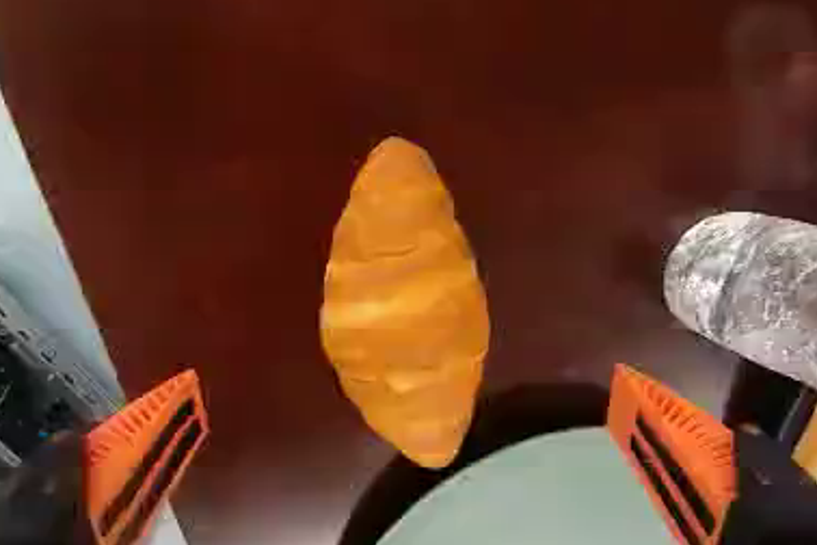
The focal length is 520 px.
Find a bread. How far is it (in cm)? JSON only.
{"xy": [407, 323], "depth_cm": 19.4}
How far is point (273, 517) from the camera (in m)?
0.26
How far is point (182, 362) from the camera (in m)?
0.23
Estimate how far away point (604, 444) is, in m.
0.26
